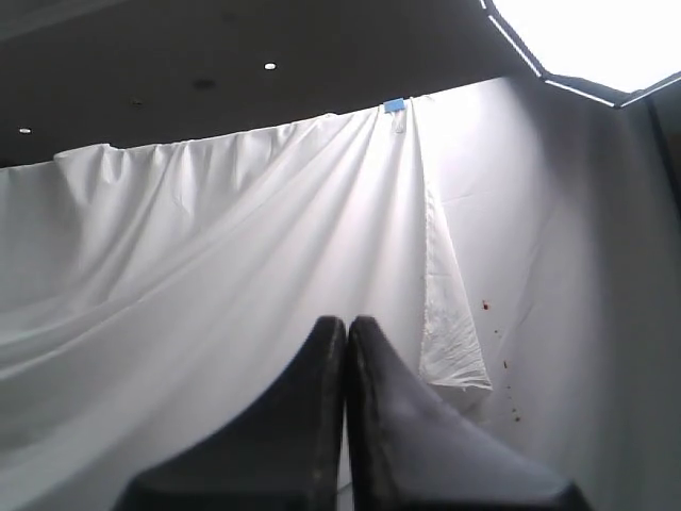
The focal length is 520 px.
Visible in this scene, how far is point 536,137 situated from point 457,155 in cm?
19.2

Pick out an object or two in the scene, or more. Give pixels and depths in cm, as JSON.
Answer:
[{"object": "bright ceiling panel", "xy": [596, 36], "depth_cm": 94.3}, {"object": "draped white sheet", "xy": [214, 267], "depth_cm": 128.9}]

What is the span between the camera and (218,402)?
1224 mm

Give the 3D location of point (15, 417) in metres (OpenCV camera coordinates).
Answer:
(-0.796, 0.452, 1.299)

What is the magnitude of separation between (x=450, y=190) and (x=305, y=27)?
63.3cm

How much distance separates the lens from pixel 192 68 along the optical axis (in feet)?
5.230

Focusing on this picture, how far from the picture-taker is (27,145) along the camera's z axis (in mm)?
1700

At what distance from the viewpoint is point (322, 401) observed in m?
0.081

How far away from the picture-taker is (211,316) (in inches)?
49.88

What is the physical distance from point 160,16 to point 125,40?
147 mm

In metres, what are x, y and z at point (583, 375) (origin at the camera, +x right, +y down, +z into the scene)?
(0.543, 0.315, 1.177)

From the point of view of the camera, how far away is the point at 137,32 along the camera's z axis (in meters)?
1.551

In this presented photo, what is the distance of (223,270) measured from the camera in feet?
4.210

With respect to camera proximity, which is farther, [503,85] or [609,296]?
[503,85]

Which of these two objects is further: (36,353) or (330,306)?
(36,353)

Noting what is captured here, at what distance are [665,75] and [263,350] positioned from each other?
0.977 m

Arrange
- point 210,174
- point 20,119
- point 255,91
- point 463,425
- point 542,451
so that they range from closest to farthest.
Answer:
point 463,425
point 542,451
point 210,174
point 255,91
point 20,119

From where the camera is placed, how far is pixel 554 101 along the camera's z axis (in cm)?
126.3
